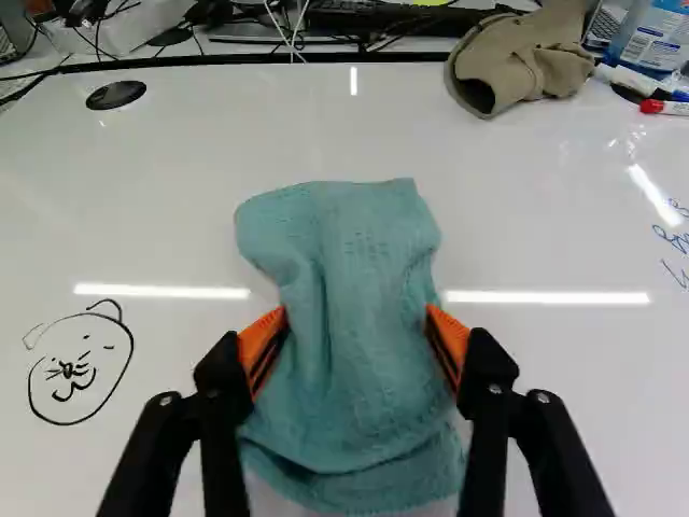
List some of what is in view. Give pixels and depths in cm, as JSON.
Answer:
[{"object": "tabletop", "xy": [173, 226], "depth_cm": 24.6}, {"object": "towel", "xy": [355, 367], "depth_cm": 14.1}]

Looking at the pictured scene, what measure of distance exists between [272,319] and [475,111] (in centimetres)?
37.8

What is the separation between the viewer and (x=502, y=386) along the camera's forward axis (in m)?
0.117

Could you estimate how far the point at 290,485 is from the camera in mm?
133

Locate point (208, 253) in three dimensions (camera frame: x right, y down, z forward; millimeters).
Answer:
(-131, -14, 230)

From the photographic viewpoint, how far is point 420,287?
0.178m

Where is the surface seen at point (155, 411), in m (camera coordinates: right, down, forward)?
(-0.083, 0.060, 0.106)

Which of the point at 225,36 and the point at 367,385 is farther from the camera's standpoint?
the point at 225,36

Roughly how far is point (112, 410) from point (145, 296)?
0.274 feet

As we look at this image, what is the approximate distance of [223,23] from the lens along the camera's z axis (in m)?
0.496

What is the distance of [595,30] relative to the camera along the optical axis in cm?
46.2

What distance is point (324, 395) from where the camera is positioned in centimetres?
14.3

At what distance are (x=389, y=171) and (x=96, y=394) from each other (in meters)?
0.312

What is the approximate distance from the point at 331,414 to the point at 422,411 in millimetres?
49

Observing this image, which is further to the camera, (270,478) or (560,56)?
(560,56)

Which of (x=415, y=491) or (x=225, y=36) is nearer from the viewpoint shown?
(x=415, y=491)

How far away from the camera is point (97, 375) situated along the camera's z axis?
176 mm

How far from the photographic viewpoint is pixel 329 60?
449 millimetres
